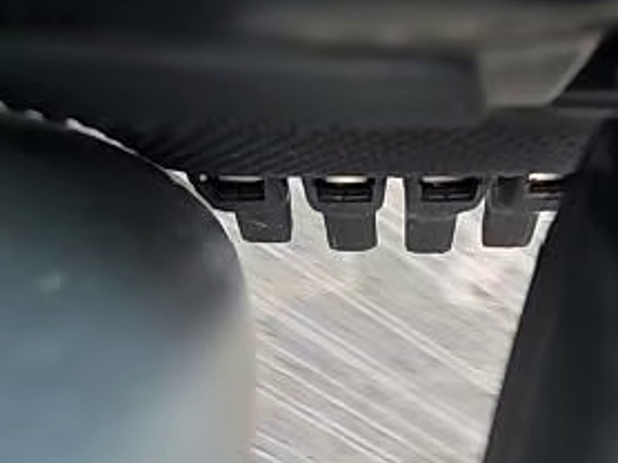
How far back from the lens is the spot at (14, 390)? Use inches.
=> 3.2 inches
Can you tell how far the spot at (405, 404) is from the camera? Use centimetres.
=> 61.1 centimetres
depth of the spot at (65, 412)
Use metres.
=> 0.082 metres
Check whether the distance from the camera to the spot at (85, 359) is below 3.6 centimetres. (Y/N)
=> N
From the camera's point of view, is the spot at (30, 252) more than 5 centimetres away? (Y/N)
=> Y
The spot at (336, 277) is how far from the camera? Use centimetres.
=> 60.3 centimetres
